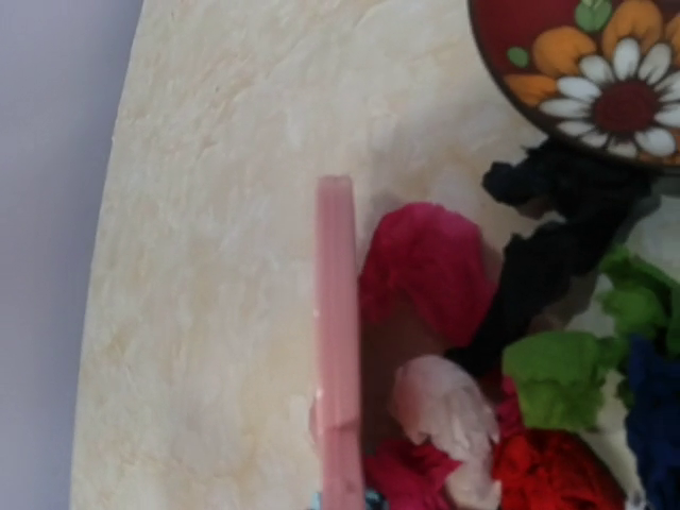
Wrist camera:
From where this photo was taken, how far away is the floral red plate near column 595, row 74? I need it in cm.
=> About 15.4 cm.
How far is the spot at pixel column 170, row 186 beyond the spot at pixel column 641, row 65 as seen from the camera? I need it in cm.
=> About 23.6 cm.
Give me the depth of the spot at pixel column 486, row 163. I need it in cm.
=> About 19.1 cm.
